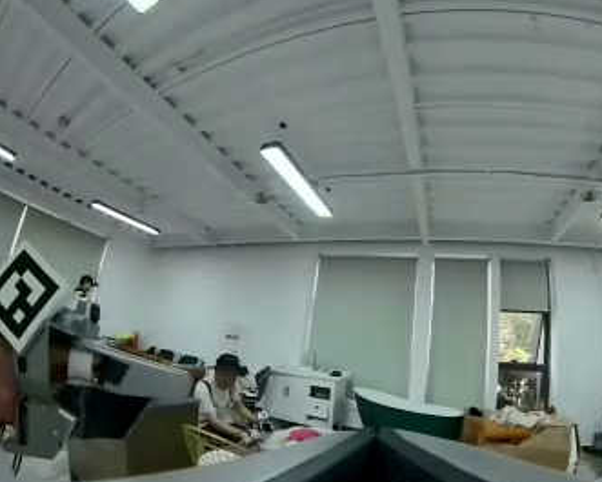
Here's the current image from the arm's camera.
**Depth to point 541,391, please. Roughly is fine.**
220 centimeters

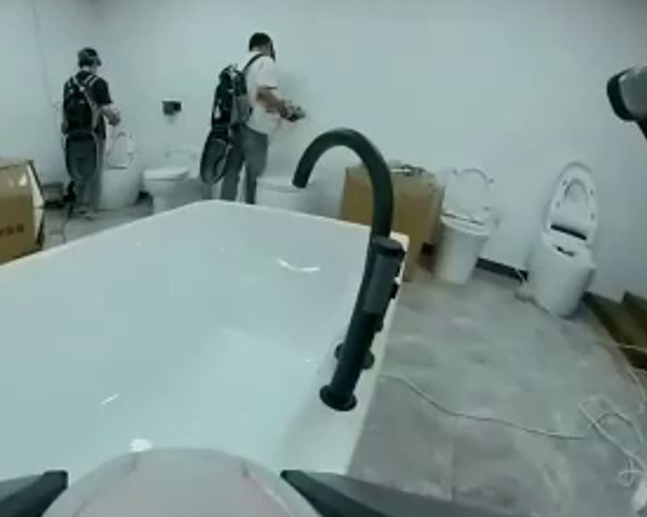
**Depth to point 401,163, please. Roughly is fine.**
281 centimeters

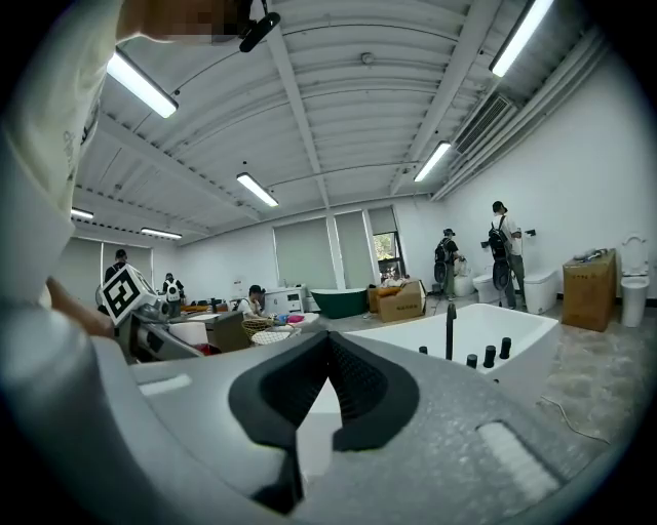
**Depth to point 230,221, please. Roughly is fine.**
391 centimeters

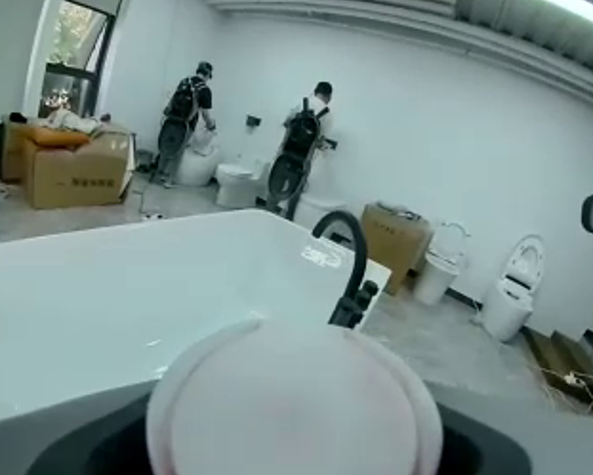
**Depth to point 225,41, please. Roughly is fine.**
351 centimeters

